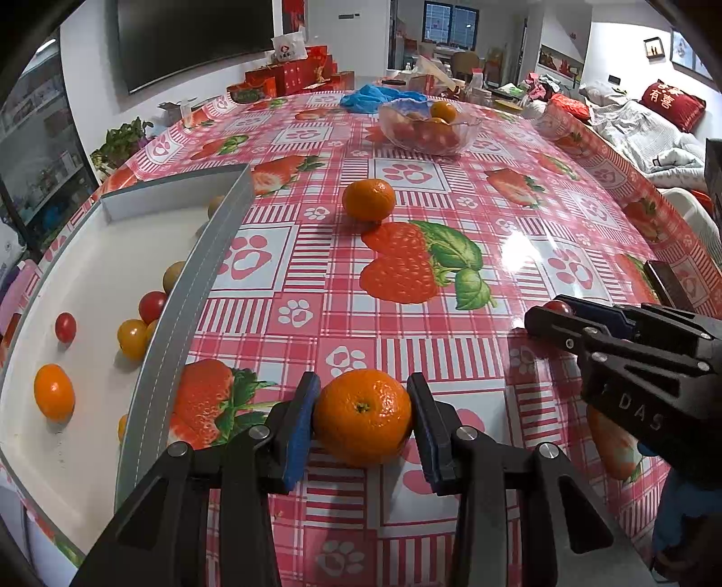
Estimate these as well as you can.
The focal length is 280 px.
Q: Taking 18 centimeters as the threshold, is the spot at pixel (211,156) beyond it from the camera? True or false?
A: true
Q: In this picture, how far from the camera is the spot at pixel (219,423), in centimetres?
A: 11.5 centimeters
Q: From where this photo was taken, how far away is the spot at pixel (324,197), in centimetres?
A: 22.3 centimeters
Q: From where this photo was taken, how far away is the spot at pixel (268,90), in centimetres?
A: 140.8 centimeters
